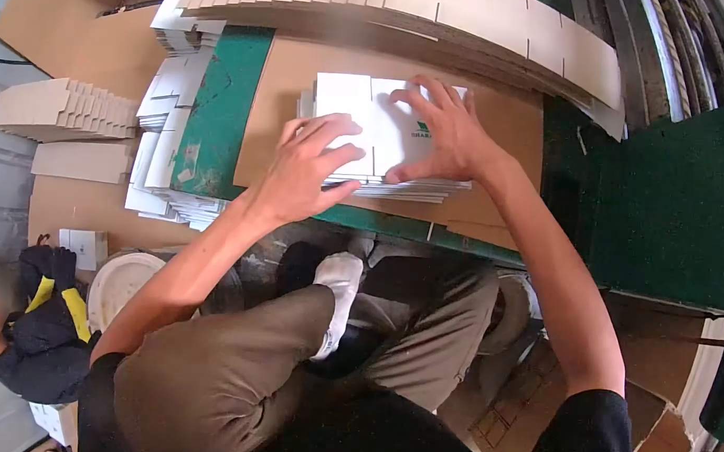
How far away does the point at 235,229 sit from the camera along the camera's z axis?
0.325 meters

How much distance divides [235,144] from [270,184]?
0.634 ft

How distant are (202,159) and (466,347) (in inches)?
23.46

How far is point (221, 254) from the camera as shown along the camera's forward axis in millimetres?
316

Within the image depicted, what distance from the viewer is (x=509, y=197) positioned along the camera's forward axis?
12.17 inches

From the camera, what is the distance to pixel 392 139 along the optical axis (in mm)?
409

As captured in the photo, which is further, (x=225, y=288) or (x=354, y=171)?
(x=225, y=288)

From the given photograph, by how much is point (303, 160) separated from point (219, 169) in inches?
8.49

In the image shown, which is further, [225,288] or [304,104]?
[225,288]

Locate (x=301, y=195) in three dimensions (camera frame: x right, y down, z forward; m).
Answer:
(-0.066, -0.034, 0.350)

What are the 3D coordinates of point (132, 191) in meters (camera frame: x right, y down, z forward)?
(-0.628, -0.102, 0.716)

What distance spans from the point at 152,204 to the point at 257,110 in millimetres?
472

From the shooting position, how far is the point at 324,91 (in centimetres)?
39.4

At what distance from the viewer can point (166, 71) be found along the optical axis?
2.428 ft

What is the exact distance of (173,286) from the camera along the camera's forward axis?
11.43 inches

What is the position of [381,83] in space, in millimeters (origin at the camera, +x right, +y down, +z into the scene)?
(28, -197, 415)

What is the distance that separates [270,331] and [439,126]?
31.2 cm

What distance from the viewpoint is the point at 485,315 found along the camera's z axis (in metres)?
0.621

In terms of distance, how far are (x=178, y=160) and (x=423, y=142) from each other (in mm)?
393

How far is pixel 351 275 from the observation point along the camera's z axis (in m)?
0.652
